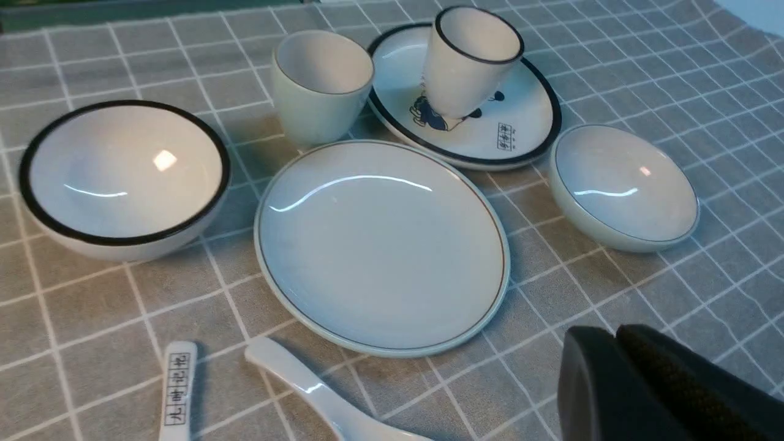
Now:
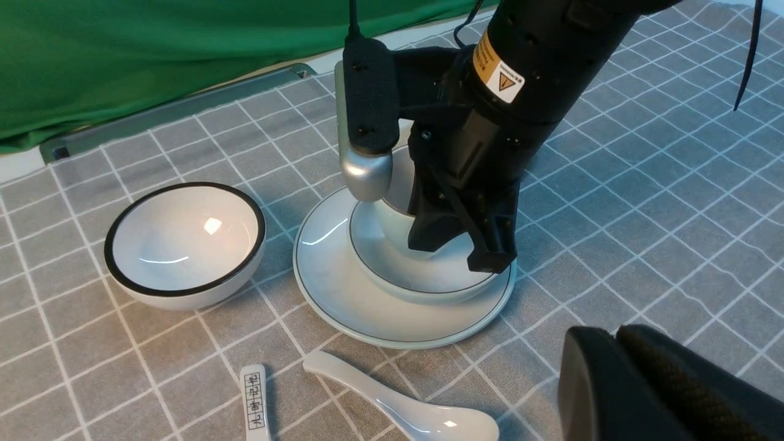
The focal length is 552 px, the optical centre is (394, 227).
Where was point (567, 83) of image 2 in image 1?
moved
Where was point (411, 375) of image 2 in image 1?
[369, 385]
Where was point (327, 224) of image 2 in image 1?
[303, 187]
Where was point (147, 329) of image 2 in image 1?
[59, 272]
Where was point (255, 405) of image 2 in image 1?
[177, 395]
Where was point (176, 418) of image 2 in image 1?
[74, 393]
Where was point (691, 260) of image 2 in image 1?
[687, 301]
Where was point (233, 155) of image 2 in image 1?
[204, 76]
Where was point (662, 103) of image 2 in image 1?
[686, 121]
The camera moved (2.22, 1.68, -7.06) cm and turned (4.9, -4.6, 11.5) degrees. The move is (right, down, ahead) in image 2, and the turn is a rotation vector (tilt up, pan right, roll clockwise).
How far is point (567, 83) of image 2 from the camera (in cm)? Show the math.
Same point in image 1: it moved, so can't triangulate
Depth ≈ 25.6 cm
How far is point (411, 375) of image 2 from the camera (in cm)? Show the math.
Same point in image 1: (369, 385)
Lens distortion: small
Without the rotation = (369, 385) rotated by (-4.9, 4.6, -11.5) degrees = (451, 435)
Disparity in y = 435 - 375 = 60 px
Pixels from centre = 435 - 227 = 208 px
Depth = (focal length * move down - pixels from centre * move ahead) / disparity = (552 * 1.68 - 208 * (-7.06)) / 60 = (927.36 - (-1468.48)) / 60 = 2395.84 / 60 = 39.9 cm
